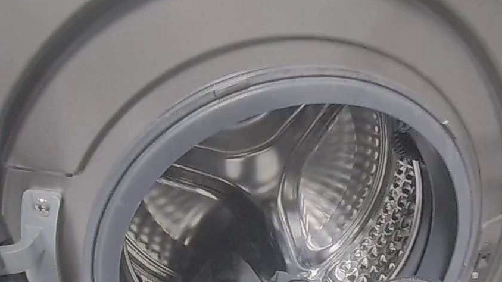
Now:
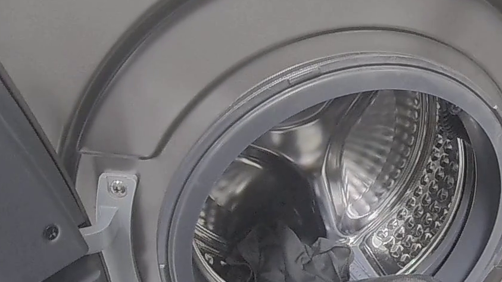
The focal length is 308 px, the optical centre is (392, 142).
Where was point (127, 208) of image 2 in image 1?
[51, 228]
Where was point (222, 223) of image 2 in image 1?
[177, 258]
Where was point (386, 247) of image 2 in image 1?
[349, 280]
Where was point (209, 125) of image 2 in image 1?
[136, 138]
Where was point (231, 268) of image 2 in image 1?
out of view
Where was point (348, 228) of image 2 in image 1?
[309, 261]
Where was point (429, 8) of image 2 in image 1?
[371, 17]
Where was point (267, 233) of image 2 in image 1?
[222, 267]
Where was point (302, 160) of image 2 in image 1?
[259, 190]
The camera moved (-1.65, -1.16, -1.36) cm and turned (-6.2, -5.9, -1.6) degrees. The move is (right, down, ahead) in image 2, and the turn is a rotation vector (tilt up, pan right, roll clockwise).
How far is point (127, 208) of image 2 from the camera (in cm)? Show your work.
Same point in image 1: (51, 228)
Lens distortion: too large to triangulate
Depth ≈ 14.8 cm
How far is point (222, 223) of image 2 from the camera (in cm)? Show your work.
Same point in image 1: (177, 258)
Lens distortion: too large to triangulate
Depth ≈ 48.1 cm
